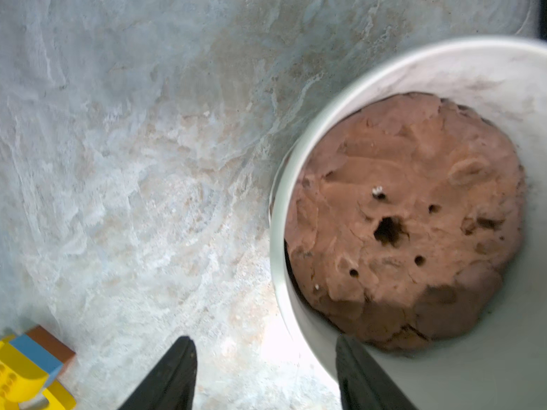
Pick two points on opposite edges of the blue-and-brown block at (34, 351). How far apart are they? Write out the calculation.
True span ≈ 6.8 cm
Opposite edges: (21, 335), (55, 377)
Span in pixels = √((55 − 21)² + (377 − 335)²) = 54 px
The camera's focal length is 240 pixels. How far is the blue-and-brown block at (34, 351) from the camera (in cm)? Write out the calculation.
Depth = focal length × true span ÷ span in pixels = 240 × 6.8 ÷ 54 = 30.2 cm
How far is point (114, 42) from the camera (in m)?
0.298
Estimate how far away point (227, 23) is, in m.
0.288
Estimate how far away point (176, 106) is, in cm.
29.7
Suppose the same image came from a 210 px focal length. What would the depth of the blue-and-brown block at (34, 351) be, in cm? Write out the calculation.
Depth = focal length × true span ÷ span in pixels = 210 × 6.8 ÷ 54 = 26.4 cm
